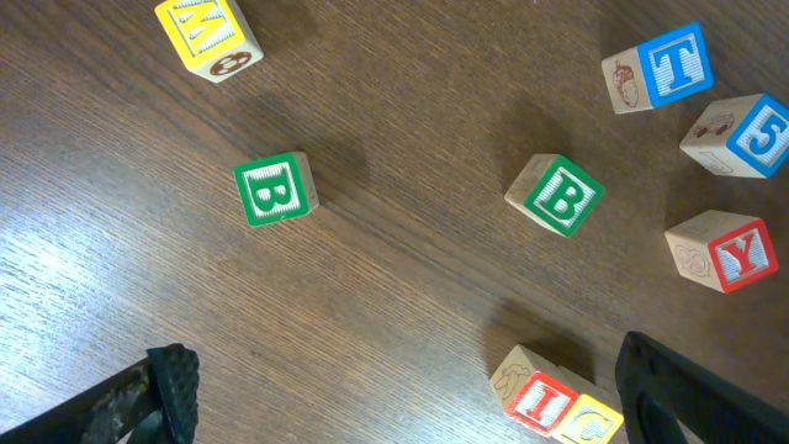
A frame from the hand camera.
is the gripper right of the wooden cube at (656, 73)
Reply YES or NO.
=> NO
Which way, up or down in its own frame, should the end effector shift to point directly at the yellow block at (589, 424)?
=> down
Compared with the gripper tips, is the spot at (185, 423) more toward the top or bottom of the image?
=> bottom
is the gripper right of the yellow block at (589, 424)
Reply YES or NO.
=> NO
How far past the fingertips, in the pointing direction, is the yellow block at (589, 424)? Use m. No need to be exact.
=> 0.07 metres
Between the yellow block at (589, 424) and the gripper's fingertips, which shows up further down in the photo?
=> the yellow block at (589, 424)
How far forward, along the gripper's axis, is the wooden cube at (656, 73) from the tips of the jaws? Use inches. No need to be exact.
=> 5 inches
